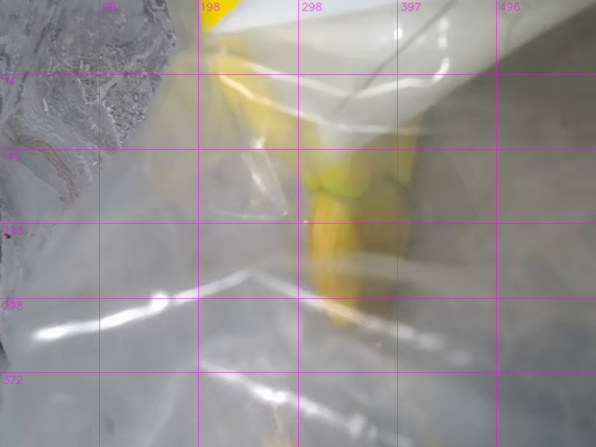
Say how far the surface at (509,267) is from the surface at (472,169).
2.7 cm
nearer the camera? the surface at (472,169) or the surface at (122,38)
the surface at (472,169)
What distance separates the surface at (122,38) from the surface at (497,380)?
23.4 cm
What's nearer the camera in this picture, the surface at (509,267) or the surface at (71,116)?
the surface at (509,267)
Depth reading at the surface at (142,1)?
24.1 cm
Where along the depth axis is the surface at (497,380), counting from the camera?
11.2 cm
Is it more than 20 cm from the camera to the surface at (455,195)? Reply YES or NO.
NO
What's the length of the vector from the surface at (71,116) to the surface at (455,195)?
22.2 cm
